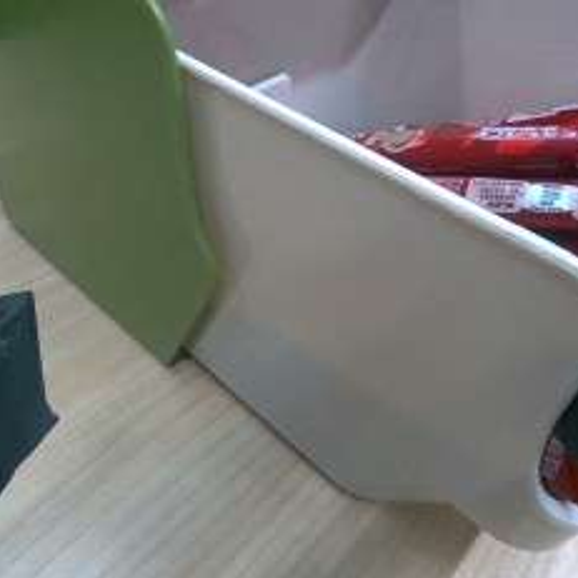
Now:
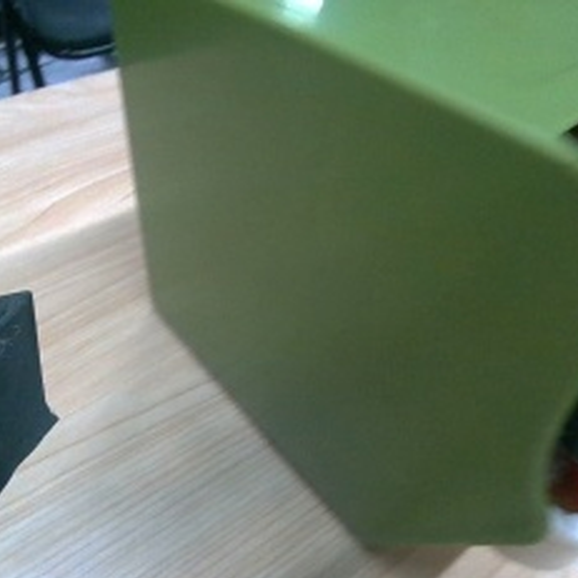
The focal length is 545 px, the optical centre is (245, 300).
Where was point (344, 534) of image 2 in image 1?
[154, 361]
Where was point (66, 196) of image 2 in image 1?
out of view
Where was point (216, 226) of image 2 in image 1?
[17, 120]
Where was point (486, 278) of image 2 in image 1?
[127, 86]
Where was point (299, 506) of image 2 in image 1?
[120, 348]
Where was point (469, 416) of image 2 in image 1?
[158, 200]
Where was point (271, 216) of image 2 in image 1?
[38, 94]
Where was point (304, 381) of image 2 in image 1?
[94, 231]
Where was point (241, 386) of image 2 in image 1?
[71, 263]
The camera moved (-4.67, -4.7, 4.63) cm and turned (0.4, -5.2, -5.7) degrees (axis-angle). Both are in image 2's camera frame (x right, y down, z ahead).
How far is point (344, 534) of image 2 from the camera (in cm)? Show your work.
Same point in image 1: (154, 361)
Lens distortion: small
Without the rotation = (154, 361) rotated by (-0.4, 5.2, 5.7) degrees = (198, 357)
Disparity in y = 357 - 534 = -177 px
Pixels from centre = 357 - 300 = 57 px
Depth = (focal length * move down - pixels from centre * move ahead) / disparity = (545 * (-4.7) - 57 * 4.63) / (-177) = (-2561.5 - 263.91) / (-177) = -2825.41 / (-177) = 16.0 cm
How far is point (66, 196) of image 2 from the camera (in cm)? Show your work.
Same point in image 1: out of view, so can't triangulate
Estimated depth ≈ 27.4 cm
